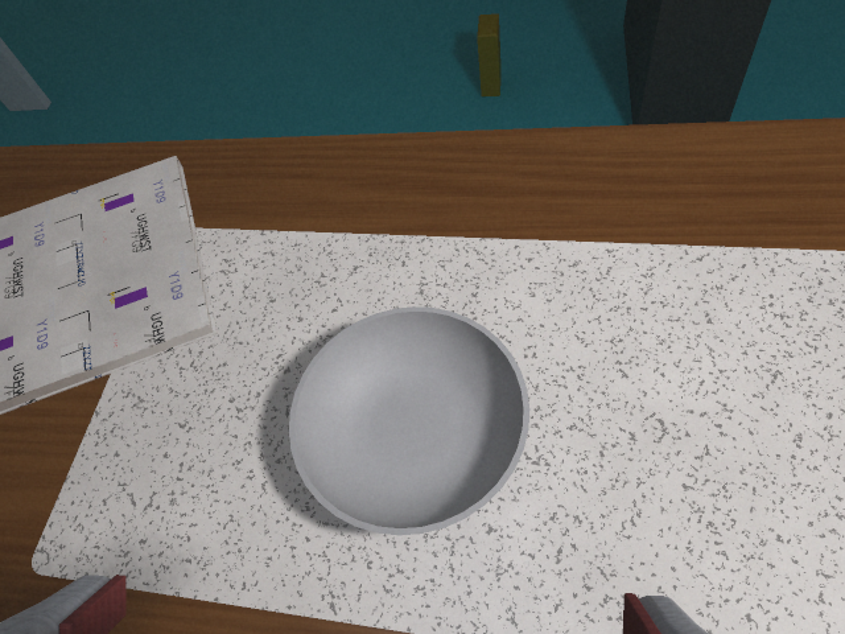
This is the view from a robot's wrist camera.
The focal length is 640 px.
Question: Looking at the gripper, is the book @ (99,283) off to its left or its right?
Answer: left

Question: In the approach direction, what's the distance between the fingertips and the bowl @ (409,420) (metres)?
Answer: 0.235 metres

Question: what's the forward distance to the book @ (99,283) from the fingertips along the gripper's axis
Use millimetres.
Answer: 302 millimetres

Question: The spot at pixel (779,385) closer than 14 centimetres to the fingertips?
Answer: no

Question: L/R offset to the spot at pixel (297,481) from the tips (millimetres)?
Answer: left 63 millimetres

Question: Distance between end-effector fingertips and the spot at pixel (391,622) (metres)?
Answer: 0.212 metres

